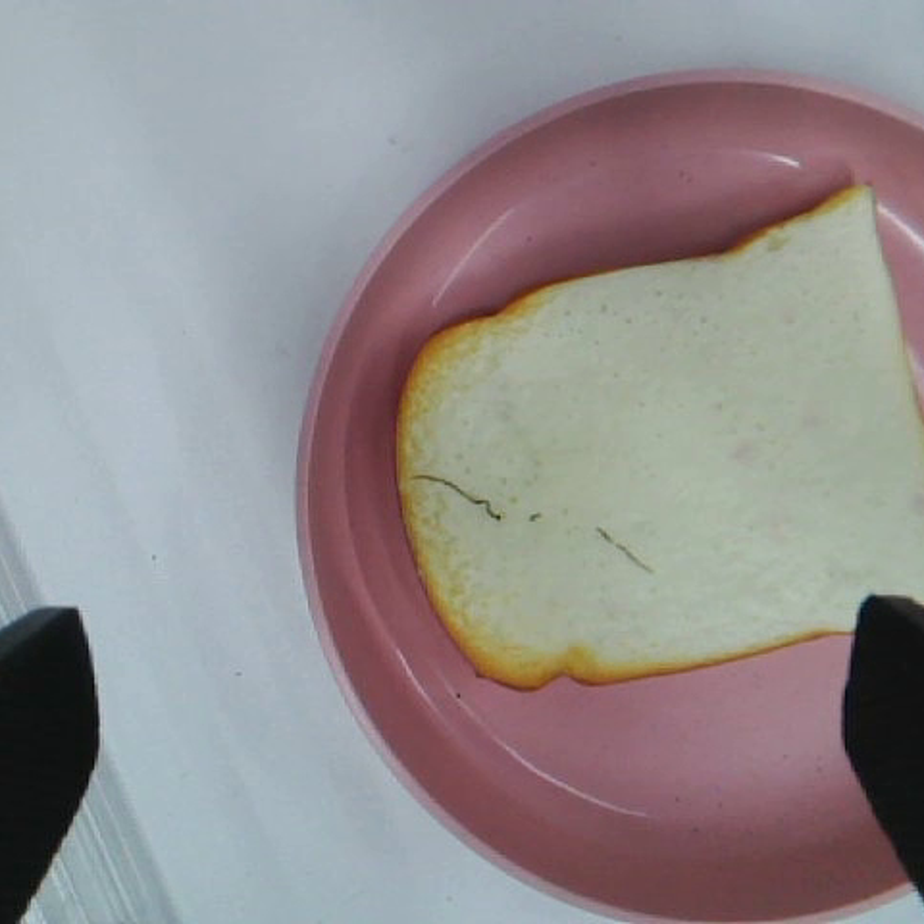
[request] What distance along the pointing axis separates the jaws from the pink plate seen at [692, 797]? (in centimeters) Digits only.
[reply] 10.2
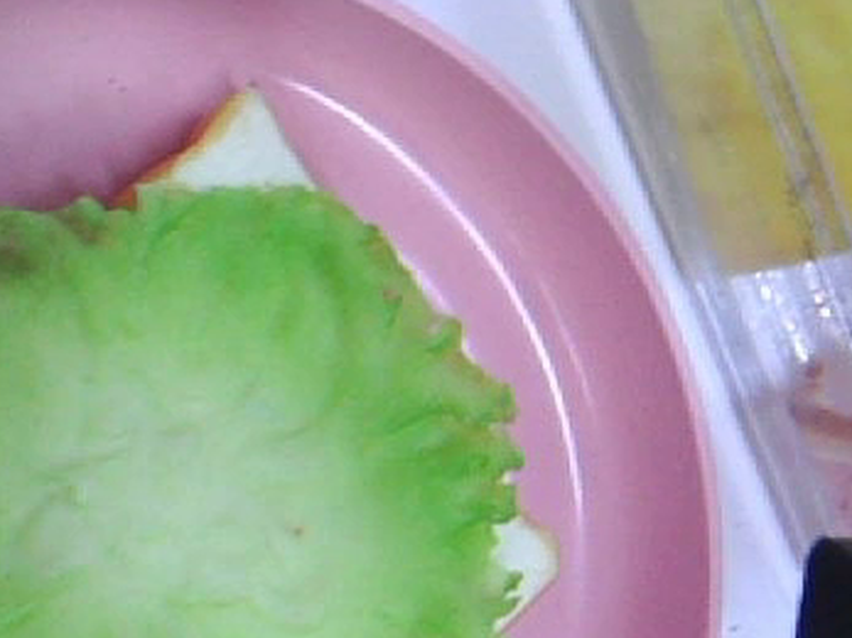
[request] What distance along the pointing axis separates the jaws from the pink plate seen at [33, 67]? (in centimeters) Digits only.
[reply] 10.9
